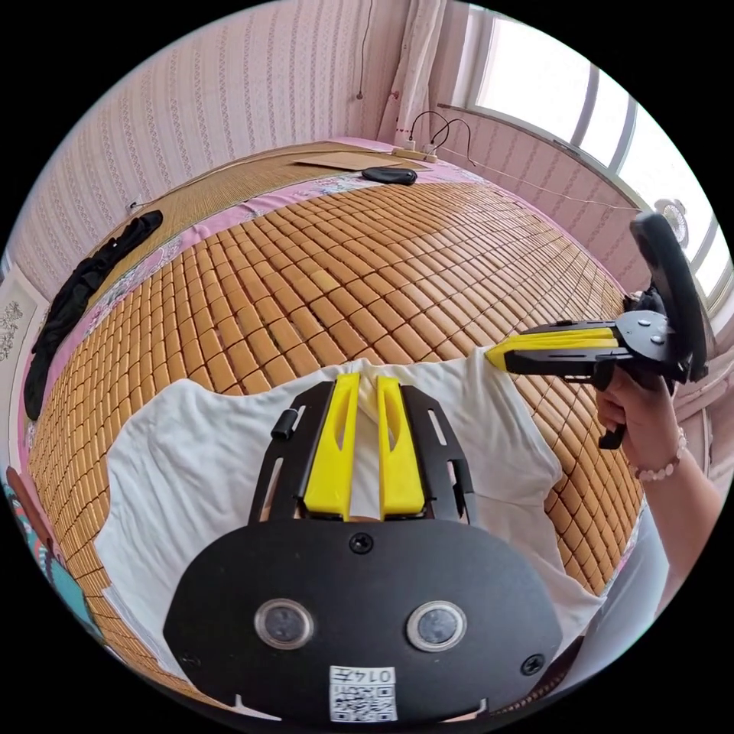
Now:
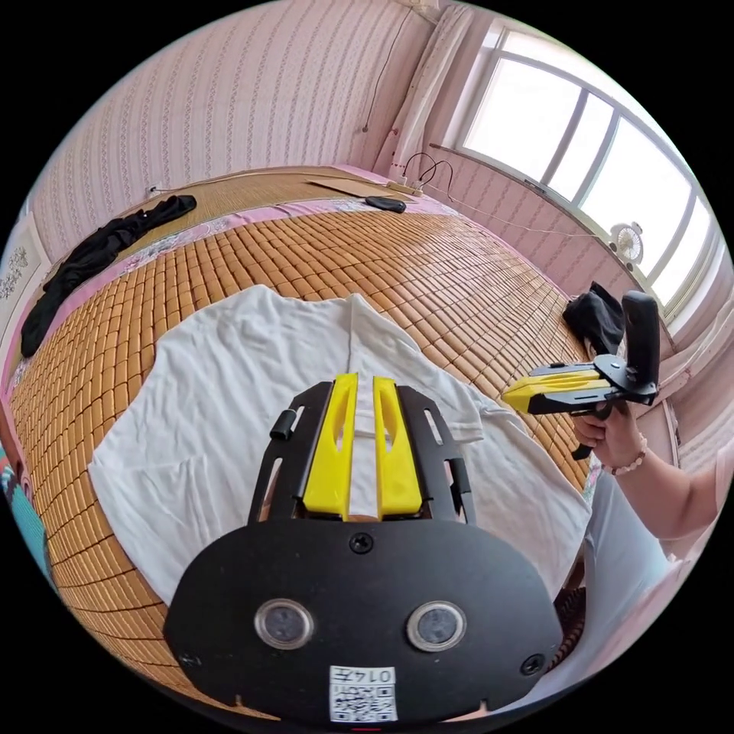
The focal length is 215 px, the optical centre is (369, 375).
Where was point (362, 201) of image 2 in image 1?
[358, 176]
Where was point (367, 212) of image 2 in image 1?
[363, 191]
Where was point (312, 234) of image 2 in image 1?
[276, 241]
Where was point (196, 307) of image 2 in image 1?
[132, 404]
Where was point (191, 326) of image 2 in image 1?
[125, 444]
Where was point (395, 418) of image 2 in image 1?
moved
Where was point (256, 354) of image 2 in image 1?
[190, 496]
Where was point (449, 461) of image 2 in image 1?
on the gripper
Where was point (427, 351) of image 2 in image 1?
hidden
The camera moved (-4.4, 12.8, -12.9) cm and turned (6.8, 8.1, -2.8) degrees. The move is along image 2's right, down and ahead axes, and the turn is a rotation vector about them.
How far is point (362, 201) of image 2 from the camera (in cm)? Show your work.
Match in image 1: (358, 176)
Lens distortion: too large to triangulate
Depth: about 61.6 cm
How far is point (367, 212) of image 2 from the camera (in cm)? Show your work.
Match in image 1: (363, 191)
Lens distortion: too large to triangulate
Depth: about 53.9 cm
